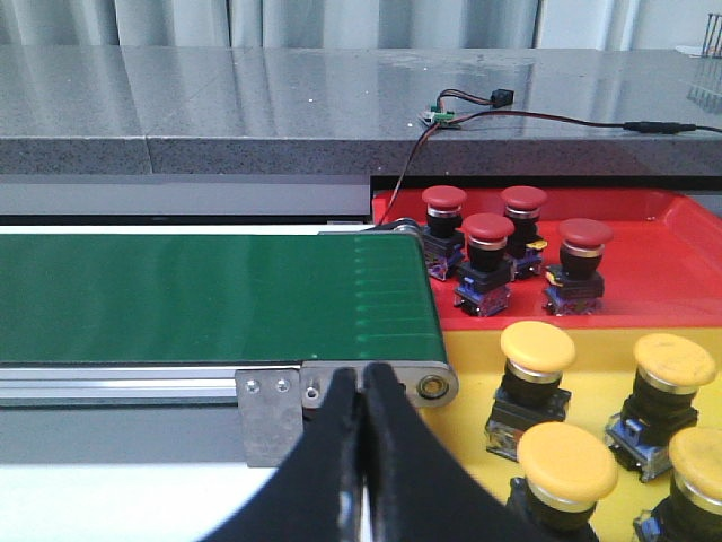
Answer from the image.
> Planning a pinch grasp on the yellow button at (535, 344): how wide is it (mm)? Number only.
36
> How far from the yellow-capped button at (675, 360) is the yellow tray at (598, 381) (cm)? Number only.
10
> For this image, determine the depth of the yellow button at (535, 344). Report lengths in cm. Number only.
28
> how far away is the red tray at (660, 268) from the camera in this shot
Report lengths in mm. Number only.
510
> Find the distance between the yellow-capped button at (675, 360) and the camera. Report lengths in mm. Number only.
279
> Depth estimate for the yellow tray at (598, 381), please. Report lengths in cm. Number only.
37
